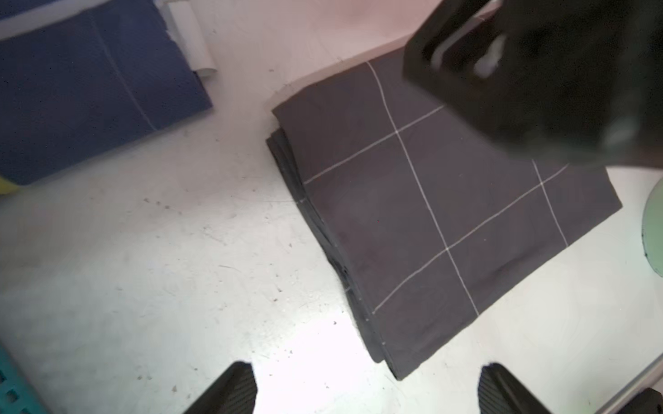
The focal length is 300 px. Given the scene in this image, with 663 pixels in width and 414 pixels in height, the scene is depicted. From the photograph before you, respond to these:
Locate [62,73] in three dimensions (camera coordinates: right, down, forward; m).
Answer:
(-0.136, -0.064, 0.172)

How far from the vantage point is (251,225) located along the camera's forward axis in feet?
0.659

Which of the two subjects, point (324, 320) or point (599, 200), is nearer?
point (324, 320)

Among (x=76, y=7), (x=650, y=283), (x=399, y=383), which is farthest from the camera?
(x=650, y=283)

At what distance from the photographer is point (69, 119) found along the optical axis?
170 millimetres

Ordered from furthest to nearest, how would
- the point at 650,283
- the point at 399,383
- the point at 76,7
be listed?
the point at 650,283 → the point at 399,383 → the point at 76,7

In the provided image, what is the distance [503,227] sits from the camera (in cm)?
22.2

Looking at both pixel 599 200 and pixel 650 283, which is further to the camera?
pixel 650 283

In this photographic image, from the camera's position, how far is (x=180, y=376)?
0.195 m

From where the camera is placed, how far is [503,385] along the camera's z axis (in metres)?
0.075

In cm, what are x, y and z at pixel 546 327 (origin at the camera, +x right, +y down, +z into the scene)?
(19.1, 10.1, 24.9)

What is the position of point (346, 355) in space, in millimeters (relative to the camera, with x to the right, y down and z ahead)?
(12, 99, 215)

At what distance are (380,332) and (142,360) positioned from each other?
143 mm

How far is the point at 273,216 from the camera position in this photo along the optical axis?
20.4 centimetres

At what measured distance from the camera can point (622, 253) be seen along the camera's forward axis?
10.49 inches

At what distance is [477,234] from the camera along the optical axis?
0.217 meters

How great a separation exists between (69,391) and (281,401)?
0.383 ft

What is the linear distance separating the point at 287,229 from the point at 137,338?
0.338ft

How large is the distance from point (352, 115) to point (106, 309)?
180 mm

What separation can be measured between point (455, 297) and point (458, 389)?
80 mm

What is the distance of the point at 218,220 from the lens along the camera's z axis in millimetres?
197

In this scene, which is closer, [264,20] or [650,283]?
[264,20]

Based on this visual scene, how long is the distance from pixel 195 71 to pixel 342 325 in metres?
0.178
